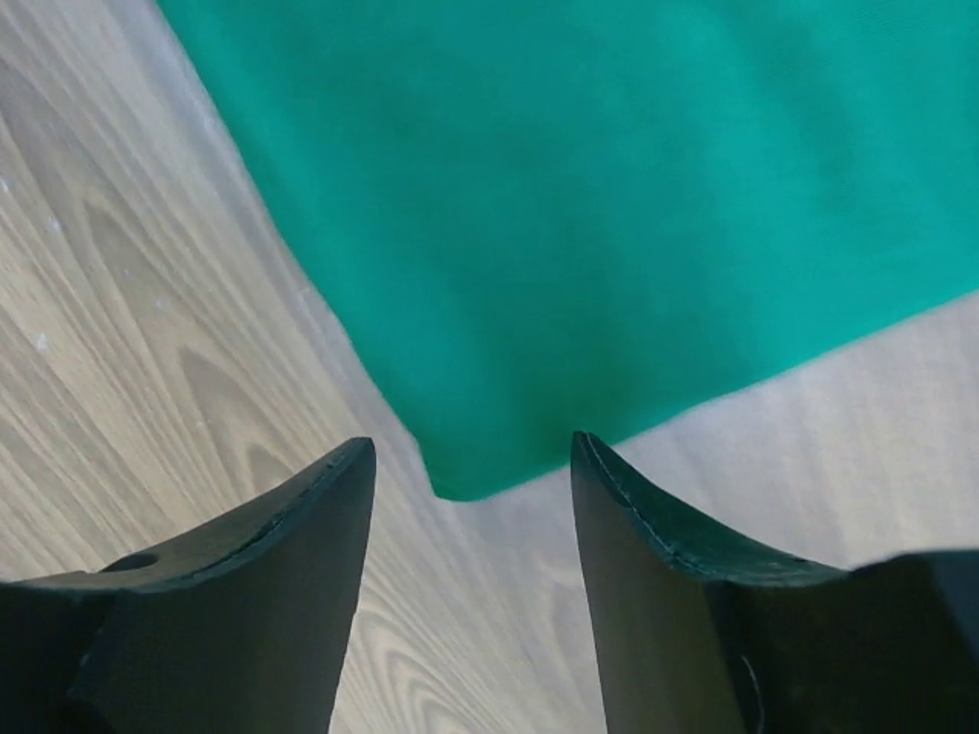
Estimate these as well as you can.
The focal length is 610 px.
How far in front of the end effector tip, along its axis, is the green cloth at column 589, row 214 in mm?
47 mm
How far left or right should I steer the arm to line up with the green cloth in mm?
right: 30 mm
